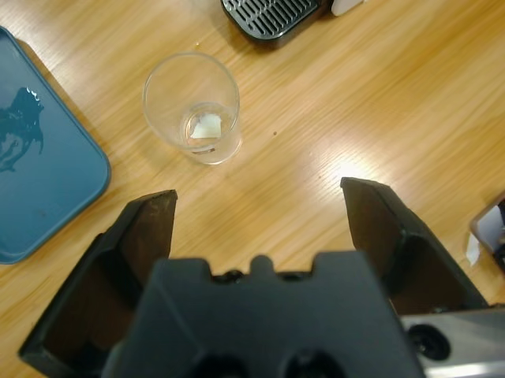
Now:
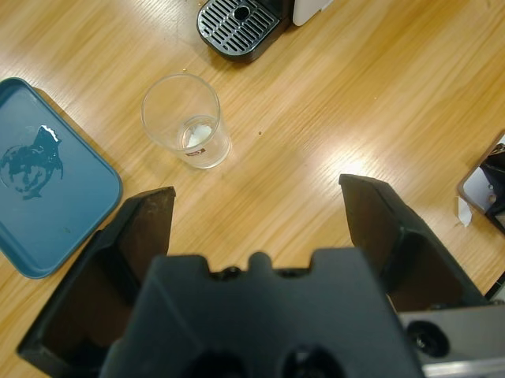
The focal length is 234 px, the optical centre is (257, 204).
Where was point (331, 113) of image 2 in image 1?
[356, 123]
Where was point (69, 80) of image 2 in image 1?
[59, 36]
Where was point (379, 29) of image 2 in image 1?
[423, 36]
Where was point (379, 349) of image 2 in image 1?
on the gripper
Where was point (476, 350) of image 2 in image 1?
on the gripper
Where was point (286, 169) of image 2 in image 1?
[298, 178]
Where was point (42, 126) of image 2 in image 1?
[22, 87]
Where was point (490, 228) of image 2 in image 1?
[494, 269]
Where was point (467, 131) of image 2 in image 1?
[491, 165]
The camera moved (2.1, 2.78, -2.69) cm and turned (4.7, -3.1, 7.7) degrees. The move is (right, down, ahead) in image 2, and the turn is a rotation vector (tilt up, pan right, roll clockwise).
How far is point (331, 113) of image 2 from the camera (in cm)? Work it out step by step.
In image 1: (356, 123)
Lens distortion: small
Corrected for the turn = (356, 123) rotated by (-4.7, 3.1, -7.7) degrees = (358, 129)
Parallax in x = 358 - 331 = 27 px
Pixels from centre = 358 - 257 = 101 px
Depth = (focal length * move right - pixels from centre * move ahead) / parallax = (234 * 2.1 - 101 * (-2.69)) / 27 = (491.4 - (-271.69)) / 27 = 763.09 / 27 = 28.3 cm
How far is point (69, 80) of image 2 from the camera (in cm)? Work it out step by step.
In image 1: (59, 36)
Lens distortion: too large to triangulate
Depth ≈ 29.9 cm
